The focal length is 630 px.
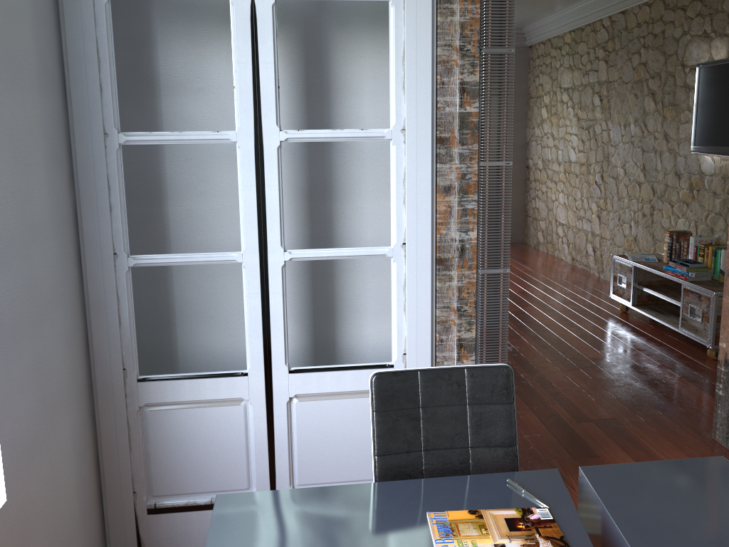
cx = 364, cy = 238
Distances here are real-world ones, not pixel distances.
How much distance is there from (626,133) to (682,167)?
1.02 meters

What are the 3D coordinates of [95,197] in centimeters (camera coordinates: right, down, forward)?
(-93, -14, 217)

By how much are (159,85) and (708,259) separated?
4.12m

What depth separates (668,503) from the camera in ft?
5.25

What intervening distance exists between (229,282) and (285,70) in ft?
2.95

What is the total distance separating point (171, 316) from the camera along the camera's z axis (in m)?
2.64

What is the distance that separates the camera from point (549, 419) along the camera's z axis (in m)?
3.55

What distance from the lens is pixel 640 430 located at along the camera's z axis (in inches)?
134

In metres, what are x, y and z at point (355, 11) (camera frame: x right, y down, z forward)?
(-0.04, -0.91, 2.52)

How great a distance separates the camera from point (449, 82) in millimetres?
2252

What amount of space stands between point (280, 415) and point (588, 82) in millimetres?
6059

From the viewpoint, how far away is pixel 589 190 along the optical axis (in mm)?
7169

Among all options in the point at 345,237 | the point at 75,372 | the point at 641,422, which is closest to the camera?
the point at 75,372

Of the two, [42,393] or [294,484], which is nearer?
[42,393]

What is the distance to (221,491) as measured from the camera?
2421 mm

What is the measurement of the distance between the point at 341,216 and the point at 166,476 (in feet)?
3.98

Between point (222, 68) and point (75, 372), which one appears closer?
point (75, 372)

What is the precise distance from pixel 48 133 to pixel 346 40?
1.18m

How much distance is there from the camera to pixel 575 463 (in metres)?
3.08

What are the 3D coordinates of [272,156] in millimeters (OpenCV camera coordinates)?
(-326, -289, 2229)

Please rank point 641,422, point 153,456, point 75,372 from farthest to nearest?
point 641,422, point 153,456, point 75,372

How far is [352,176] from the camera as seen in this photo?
8.63ft

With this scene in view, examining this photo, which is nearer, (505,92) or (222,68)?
(505,92)
